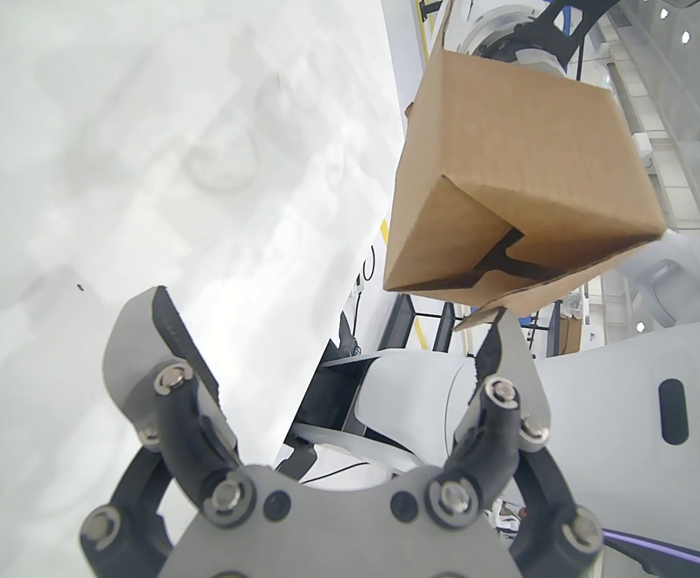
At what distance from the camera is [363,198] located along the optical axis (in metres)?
0.511

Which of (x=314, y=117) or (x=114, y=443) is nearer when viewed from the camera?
(x=114, y=443)

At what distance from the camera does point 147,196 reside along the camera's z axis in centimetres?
20.2

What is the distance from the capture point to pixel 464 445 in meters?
0.074

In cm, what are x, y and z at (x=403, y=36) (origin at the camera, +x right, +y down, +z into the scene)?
(38.7, -182.0, 210.8)

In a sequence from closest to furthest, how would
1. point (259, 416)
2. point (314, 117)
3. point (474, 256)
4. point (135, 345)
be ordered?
point (135, 345)
point (474, 256)
point (259, 416)
point (314, 117)

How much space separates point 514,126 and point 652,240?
5.8 cm

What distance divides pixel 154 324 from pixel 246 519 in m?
0.064

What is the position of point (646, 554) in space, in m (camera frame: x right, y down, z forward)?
(0.312, 0.278, 0.267)

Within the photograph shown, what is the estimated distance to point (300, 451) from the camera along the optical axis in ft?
2.639

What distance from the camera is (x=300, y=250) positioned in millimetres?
367

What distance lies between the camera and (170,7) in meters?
0.199

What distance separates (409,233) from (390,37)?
2.442 meters

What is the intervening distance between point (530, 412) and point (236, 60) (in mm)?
329

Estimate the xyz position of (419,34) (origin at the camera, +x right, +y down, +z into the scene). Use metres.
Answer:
(0.569, -2.071, 2.377)

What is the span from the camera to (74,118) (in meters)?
0.159

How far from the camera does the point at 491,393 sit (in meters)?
0.083

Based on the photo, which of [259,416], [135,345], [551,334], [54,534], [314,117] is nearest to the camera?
[135,345]

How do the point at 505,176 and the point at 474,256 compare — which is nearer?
the point at 505,176

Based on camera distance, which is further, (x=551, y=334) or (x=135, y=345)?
(x=551, y=334)

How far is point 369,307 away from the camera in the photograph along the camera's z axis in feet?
6.283

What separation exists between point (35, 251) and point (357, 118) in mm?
435

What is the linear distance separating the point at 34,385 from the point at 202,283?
125 millimetres
